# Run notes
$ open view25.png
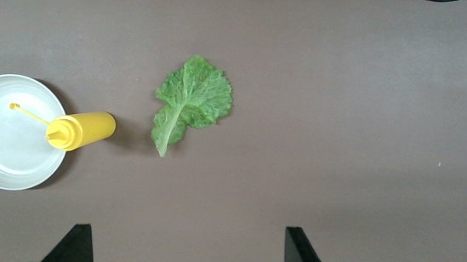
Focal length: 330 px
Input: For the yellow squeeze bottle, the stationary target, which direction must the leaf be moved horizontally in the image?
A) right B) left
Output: B
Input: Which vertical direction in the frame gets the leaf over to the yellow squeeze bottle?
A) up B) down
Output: B
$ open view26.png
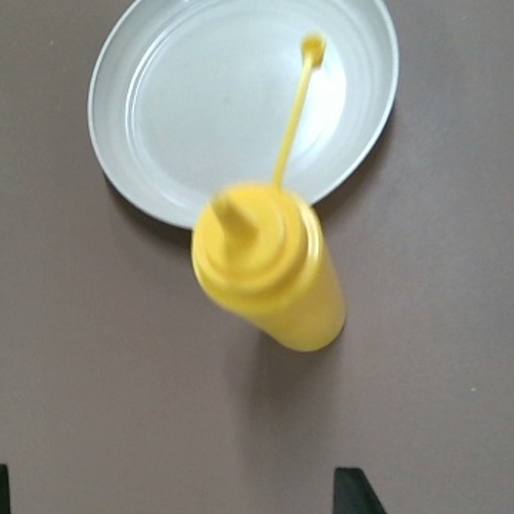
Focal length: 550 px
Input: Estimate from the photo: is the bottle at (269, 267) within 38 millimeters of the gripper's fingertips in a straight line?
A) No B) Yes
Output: A
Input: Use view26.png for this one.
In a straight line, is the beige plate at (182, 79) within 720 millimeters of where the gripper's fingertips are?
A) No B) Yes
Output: B
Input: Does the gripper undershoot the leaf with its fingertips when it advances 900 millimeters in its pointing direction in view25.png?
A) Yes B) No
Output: B
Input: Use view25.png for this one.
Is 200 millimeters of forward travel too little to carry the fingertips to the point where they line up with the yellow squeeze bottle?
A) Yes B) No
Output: A
